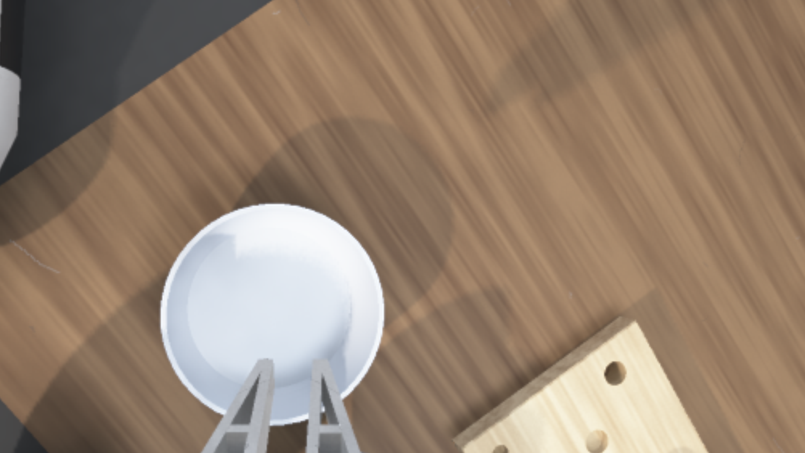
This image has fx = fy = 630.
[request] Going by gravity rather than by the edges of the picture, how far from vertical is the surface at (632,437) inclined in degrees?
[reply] 90°.
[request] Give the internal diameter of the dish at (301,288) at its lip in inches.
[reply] 2.4 inches.
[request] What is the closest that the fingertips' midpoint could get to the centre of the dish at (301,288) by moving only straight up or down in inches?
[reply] 0.3 inches.
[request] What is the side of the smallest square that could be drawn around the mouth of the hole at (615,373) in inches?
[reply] 0.3 inches.
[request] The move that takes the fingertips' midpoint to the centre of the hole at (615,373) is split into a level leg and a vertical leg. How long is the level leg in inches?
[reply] 4.6 inches.
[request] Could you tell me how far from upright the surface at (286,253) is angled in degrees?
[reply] 90°.
